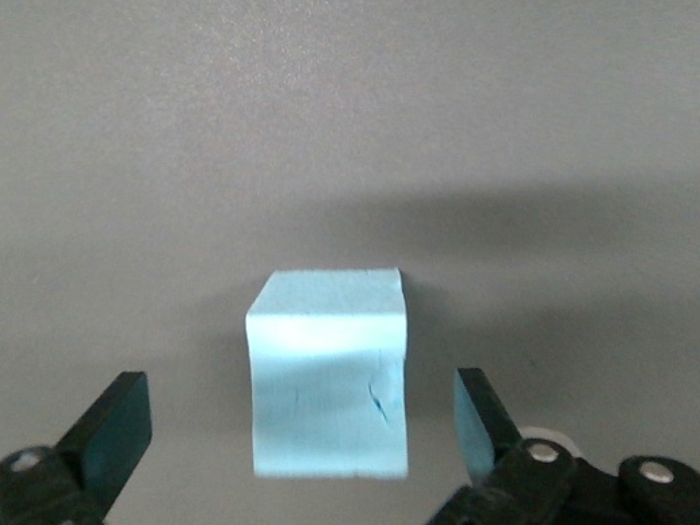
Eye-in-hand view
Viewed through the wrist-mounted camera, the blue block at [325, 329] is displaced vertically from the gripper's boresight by 0.019 m up.
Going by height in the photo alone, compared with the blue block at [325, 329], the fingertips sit lower.
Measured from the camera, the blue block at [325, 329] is 0.178 m away.
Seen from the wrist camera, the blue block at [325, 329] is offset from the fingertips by 0.006 m right.
